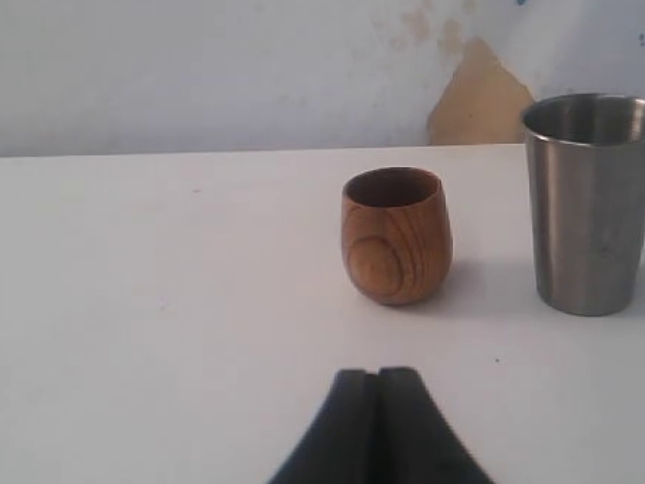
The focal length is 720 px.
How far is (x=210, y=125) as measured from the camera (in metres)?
0.787

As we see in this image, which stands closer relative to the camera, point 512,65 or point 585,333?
point 585,333

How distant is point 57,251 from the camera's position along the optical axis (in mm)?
588

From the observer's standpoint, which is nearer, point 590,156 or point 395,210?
point 590,156

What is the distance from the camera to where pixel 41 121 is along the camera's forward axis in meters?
0.818

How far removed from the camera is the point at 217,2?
71.3cm

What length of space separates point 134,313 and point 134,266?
0.221 feet

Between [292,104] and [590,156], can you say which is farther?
[292,104]

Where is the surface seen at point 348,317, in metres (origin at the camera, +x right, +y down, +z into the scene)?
(0.017, 0.048, 0.463)

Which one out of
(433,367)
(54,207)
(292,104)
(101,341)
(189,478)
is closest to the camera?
(189,478)

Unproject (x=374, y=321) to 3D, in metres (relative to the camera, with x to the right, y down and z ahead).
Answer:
(0.033, 0.050, 0.455)

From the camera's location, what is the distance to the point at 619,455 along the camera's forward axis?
1.111 feet

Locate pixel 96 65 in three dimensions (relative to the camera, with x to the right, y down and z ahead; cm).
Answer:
(-23.7, -18.6, 77.1)

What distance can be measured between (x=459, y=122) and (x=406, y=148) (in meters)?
0.068

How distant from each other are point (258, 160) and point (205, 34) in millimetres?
138

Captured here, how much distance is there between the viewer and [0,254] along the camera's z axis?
1.944 ft

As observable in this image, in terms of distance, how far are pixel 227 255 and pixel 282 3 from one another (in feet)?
0.947

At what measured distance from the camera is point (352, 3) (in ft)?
2.274

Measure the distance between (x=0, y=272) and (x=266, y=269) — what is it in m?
0.205

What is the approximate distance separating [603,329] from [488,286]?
0.263 ft

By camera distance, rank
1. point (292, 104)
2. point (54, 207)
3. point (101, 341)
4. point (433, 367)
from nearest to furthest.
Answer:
point (433, 367) < point (101, 341) < point (54, 207) < point (292, 104)

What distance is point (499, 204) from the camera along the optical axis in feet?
1.928

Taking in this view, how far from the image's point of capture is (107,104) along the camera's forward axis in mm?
794
